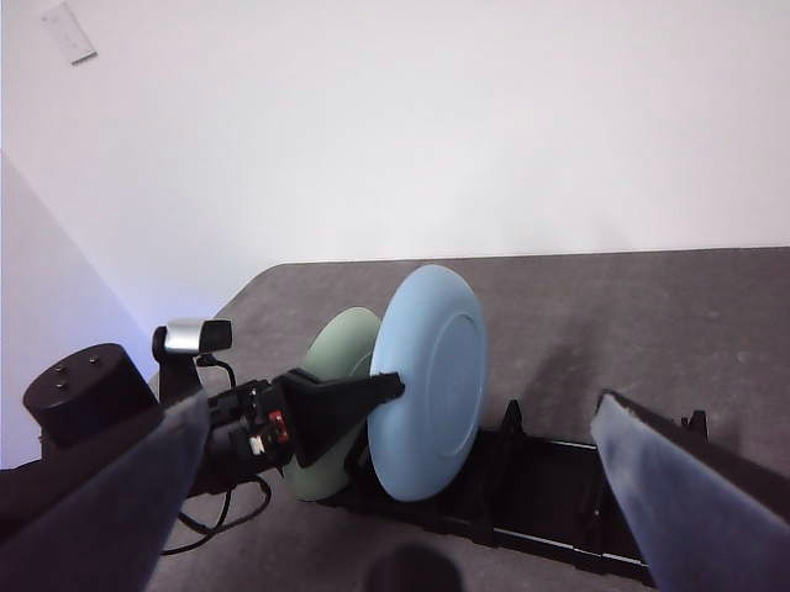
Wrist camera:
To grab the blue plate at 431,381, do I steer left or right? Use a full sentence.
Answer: In the photo, the blue plate at 431,381 is found to the right of the gripper.
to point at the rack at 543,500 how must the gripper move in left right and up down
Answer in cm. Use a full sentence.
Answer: To line the gripper up with the rack at 543,500, it should move 13.0cm right and 29.4cm down.
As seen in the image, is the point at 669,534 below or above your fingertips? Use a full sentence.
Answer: In the image, the point at 669,534 is below the fingertips.
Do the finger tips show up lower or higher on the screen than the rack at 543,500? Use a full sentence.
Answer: In the frame, the finger tips appear higher than the rack at 543,500.
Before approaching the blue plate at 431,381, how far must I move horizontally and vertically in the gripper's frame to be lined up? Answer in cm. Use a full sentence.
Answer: To center the blue plate at 431,381 on the tool axis, the gripper moves 2.1cm right and 14.5cm down.
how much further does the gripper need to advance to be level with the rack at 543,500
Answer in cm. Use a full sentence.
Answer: The forward offset of the rack at 543,500 from the gripper's fingertips along the approach axis is 29.8cm.
